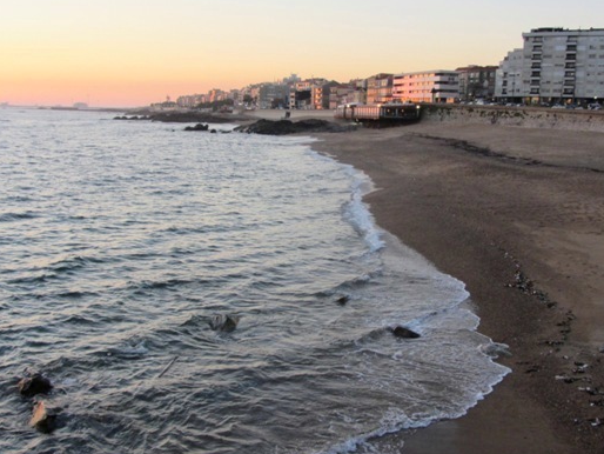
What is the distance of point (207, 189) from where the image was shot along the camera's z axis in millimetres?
30121

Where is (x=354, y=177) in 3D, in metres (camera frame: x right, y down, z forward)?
(2.99, -2.85, 34.39)

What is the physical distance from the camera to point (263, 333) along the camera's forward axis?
10.3 metres

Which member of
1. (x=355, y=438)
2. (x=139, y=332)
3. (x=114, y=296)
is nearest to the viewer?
(x=355, y=438)

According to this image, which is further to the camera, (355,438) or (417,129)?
(417,129)

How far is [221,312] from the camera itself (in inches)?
453

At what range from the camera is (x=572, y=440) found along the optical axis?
6.36 meters

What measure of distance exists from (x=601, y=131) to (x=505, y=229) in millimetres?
42784

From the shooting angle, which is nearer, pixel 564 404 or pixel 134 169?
pixel 564 404

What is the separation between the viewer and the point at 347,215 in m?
21.5

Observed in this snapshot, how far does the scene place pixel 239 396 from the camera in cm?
801

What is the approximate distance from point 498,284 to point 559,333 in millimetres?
3002

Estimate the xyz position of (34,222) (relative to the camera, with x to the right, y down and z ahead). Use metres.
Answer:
(-8.89, -0.14, 20.70)

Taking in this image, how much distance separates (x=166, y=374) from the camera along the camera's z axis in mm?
8707

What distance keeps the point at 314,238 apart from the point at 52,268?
713 cm

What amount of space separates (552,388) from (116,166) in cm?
3906

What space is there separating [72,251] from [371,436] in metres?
11.9

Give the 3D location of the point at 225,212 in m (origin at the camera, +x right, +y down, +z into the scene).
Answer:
(-2.91, -0.56, 23.19)

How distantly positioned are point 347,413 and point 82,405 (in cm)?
331

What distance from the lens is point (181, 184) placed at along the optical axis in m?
32.4

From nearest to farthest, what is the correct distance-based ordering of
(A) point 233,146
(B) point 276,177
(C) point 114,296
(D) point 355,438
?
(D) point 355,438, (C) point 114,296, (B) point 276,177, (A) point 233,146

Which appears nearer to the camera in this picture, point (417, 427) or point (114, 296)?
point (417, 427)

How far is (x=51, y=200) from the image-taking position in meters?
25.9
